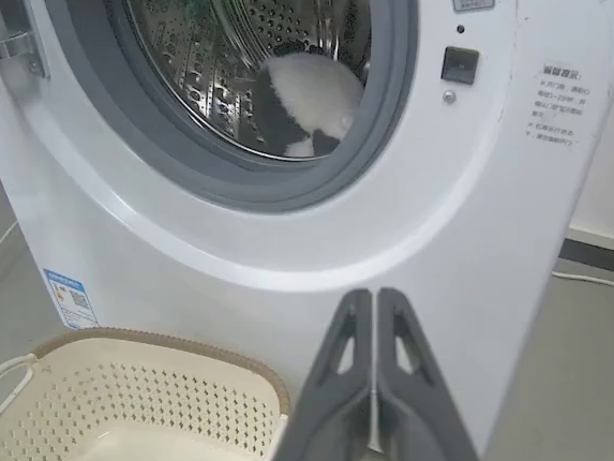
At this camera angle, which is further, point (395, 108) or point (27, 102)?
point (27, 102)

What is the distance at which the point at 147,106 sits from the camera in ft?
1.831

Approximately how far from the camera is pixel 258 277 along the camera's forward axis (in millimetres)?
540

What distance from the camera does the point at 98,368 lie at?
62.8 cm

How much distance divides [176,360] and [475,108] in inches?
16.93

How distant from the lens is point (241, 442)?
0.621 m

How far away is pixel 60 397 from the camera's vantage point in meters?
0.614

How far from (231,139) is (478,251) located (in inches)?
12.98

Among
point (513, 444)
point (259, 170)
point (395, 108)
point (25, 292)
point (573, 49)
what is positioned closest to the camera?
point (573, 49)

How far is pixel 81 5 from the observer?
502 mm

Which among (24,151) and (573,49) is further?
(24,151)

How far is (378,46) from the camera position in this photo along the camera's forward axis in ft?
1.208

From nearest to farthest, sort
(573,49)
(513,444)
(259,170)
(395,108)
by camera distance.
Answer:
(573,49) → (395,108) → (259,170) → (513,444)

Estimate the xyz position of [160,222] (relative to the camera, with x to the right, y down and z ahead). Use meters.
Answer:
(-0.156, -0.007, 0.584)

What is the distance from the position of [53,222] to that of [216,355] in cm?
25.6

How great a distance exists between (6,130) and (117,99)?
15.5cm

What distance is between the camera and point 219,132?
606 millimetres

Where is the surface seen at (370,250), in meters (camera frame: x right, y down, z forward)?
(0.056, 0.018, 0.463)

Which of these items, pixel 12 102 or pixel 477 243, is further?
pixel 12 102

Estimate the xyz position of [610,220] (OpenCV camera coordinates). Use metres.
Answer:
(0.522, -0.019, 0.857)

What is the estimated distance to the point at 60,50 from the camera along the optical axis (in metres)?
0.523

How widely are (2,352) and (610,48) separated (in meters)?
0.848

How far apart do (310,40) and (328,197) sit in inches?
16.17
